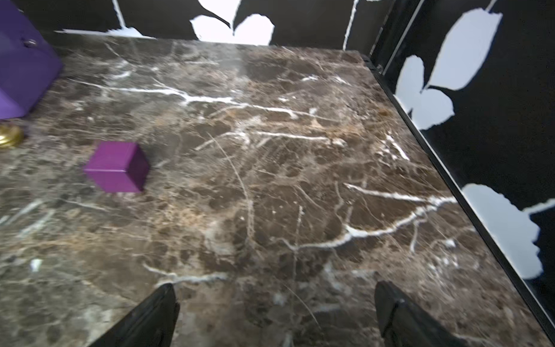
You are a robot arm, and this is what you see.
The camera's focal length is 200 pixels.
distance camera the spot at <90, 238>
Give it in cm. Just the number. 14.5
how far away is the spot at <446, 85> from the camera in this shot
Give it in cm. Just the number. 27.9
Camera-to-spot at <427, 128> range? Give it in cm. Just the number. 30.1
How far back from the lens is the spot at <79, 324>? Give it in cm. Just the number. 11.8
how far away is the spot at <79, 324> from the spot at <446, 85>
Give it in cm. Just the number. 43.1
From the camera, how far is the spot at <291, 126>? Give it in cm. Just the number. 23.9
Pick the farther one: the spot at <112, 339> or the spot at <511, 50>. spot at <511, 50>
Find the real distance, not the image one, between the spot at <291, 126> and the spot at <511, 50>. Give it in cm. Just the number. 23.7
